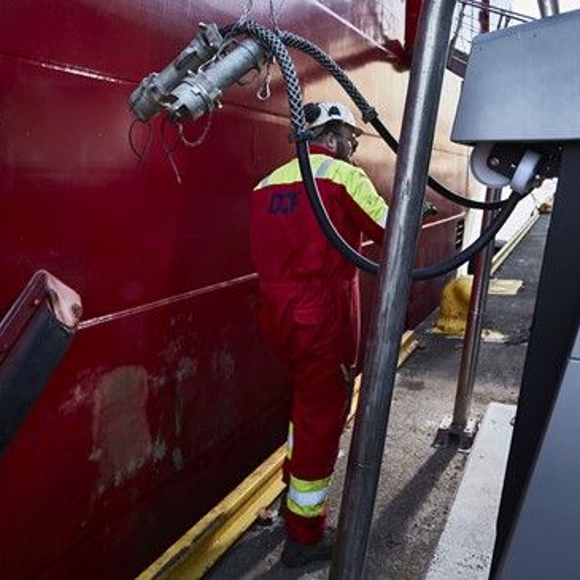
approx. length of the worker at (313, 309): 1.8 m
